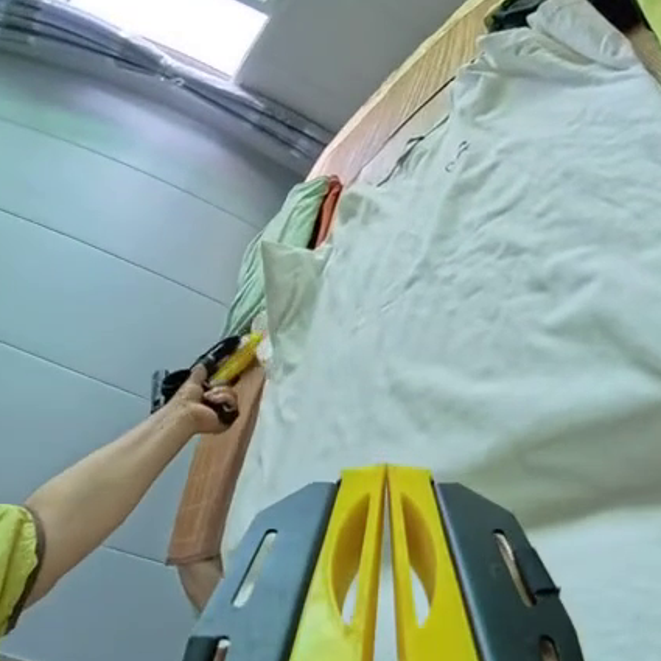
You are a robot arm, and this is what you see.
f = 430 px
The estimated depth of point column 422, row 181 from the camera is 0.527 meters.
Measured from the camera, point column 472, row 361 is 0.248 meters away.
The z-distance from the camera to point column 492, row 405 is 0.212 meters.
